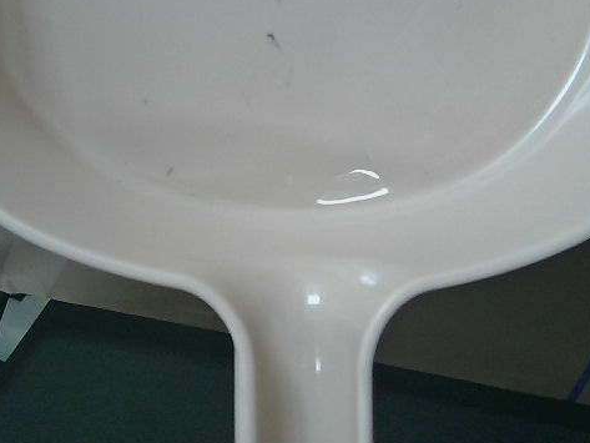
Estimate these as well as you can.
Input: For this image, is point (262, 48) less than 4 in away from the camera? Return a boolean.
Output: false
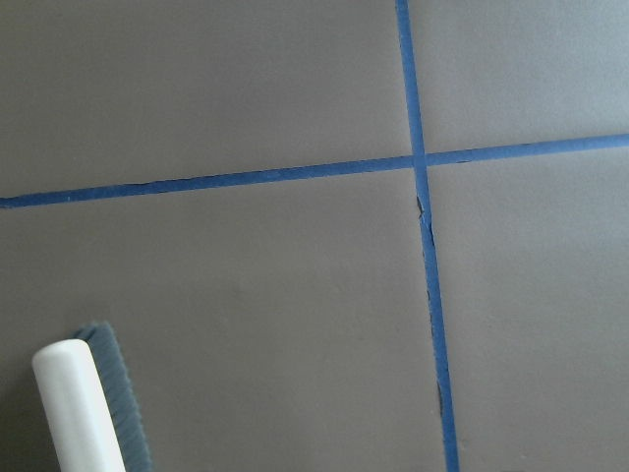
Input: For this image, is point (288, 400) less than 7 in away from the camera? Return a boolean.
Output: false
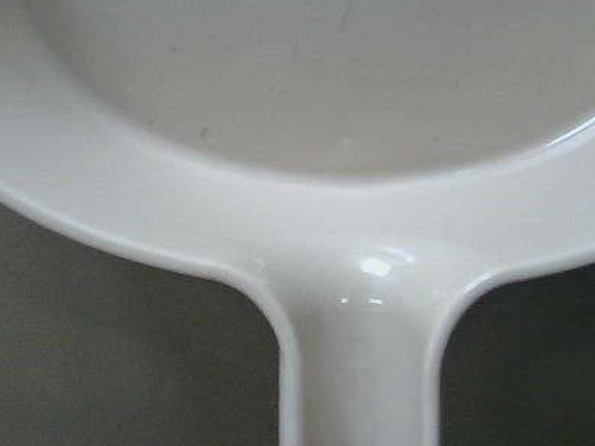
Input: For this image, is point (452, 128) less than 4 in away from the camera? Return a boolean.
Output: false
